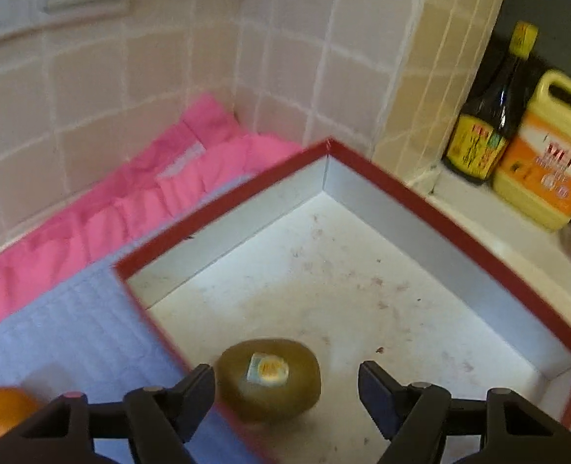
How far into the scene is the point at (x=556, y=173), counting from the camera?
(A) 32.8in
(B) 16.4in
(B) 16.4in
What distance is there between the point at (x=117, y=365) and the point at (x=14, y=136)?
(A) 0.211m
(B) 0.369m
(A) 0.211m
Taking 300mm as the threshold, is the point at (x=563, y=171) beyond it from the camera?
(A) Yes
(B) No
(A) Yes
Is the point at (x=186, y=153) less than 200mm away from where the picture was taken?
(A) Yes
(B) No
(B) No
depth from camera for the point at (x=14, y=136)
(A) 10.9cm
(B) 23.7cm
(B) 23.7cm
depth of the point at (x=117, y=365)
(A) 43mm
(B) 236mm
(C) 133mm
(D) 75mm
(B) 236mm
